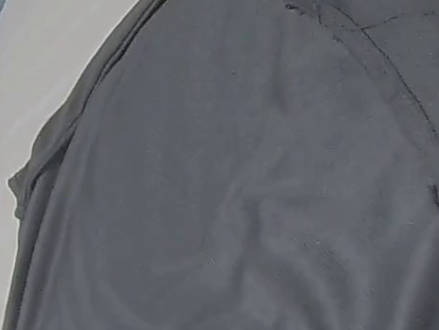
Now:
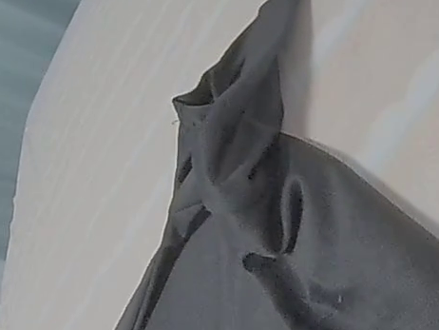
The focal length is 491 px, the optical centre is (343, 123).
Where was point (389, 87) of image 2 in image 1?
out of view
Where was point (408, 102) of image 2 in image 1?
out of view
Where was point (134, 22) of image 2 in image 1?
out of view
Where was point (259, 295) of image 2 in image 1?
out of view
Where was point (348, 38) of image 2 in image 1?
out of view
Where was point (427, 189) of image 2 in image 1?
out of view
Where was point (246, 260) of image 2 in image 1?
out of view
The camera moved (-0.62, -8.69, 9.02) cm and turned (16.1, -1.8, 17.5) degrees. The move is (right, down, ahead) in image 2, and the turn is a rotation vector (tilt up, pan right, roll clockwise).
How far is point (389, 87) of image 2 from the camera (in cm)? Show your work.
In image 1: out of view, so can't triangulate
Depth by eye ≈ 21.8 cm
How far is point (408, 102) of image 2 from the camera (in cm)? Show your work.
In image 1: out of view, so can't triangulate
Depth by eye ≈ 20.6 cm
